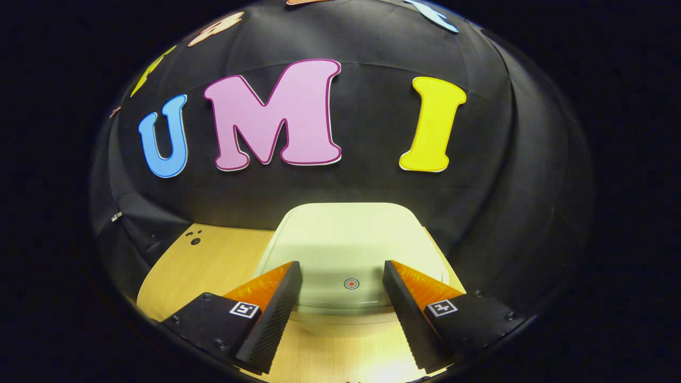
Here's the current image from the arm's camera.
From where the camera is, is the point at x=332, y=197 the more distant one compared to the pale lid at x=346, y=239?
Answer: yes
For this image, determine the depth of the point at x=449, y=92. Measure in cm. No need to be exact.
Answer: 28
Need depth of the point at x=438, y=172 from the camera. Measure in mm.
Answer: 438
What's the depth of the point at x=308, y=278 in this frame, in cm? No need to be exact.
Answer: 14
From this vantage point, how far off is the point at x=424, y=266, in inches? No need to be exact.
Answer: 6
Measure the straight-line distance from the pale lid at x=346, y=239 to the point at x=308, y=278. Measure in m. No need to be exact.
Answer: 0.07
